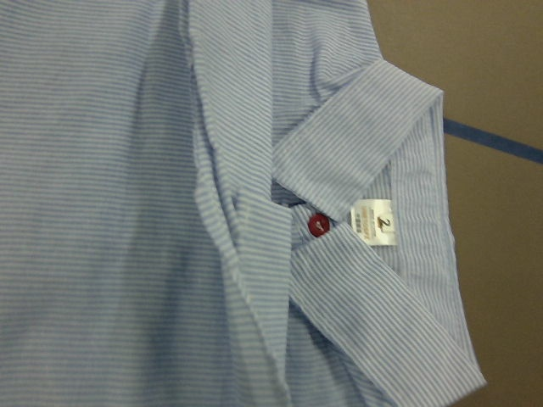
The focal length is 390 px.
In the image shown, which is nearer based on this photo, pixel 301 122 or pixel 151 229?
pixel 151 229

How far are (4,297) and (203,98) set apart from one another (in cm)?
11.9

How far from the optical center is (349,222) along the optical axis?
0.676ft

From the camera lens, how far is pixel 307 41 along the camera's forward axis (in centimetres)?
22.7

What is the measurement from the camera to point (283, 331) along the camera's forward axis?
167 mm

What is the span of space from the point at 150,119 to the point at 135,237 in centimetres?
5.9

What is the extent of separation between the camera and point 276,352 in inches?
6.29

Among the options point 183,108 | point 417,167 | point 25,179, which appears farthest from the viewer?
point 417,167

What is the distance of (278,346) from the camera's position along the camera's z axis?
0.533 feet

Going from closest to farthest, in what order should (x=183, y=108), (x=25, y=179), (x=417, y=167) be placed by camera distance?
(x=25, y=179) < (x=183, y=108) < (x=417, y=167)

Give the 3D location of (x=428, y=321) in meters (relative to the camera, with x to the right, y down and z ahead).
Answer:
(0.077, 0.059, 0.194)

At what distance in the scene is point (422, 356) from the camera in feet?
0.619

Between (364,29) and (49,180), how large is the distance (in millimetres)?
193

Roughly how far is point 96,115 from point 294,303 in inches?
5.19

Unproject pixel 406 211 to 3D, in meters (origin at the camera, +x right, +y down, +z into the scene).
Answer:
(0.074, 0.005, 0.217)

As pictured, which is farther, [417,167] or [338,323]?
[417,167]

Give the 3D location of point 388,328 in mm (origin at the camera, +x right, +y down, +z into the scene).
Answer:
(56, 61, 189)

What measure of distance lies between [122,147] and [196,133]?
0.134 feet

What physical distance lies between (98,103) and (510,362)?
0.860 feet

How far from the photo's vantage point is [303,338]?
188 millimetres

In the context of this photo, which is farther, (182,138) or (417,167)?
(417,167)

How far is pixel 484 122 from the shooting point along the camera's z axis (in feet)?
0.831

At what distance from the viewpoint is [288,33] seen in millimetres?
226
